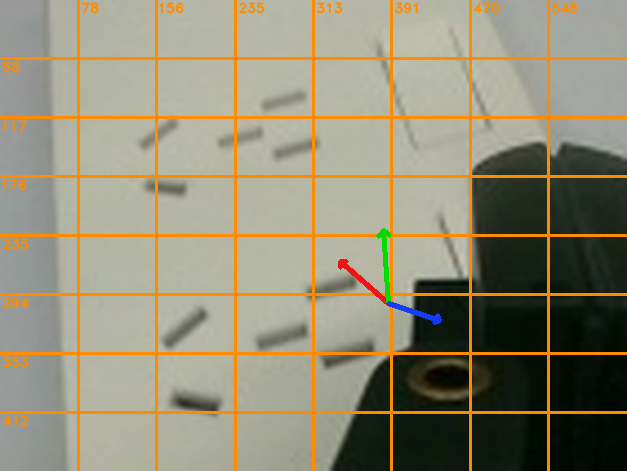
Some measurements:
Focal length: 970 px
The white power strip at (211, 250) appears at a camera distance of 166 mm.
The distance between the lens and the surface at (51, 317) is 198 mm.
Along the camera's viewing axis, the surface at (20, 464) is 178 mm out.
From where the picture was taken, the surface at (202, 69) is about 196 mm away.
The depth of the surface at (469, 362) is 78 mm.
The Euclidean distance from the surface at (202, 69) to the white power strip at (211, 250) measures 46 mm.
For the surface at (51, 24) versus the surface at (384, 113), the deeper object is the surface at (51, 24).
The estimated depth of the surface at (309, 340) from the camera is 151 mm.
